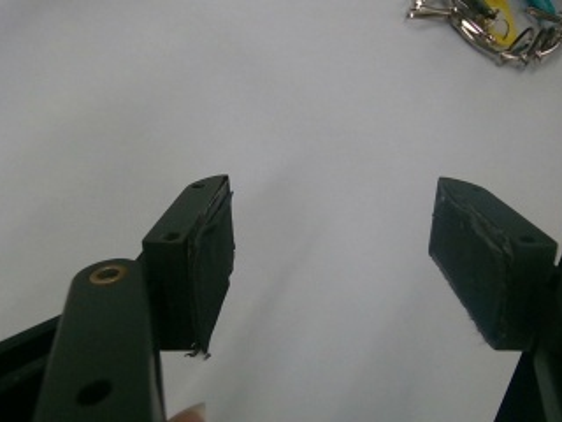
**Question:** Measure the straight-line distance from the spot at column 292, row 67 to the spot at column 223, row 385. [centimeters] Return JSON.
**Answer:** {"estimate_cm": 16.7}

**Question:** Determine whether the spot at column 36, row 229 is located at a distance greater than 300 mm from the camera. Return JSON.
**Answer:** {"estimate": false}

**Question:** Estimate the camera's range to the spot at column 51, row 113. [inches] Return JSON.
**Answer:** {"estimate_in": 7.4}

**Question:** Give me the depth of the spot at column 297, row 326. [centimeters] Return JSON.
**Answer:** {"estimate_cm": 16.9}

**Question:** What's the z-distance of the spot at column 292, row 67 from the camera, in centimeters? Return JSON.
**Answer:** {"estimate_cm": 21.7}

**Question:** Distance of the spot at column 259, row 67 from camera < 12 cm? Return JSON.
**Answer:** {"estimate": false}

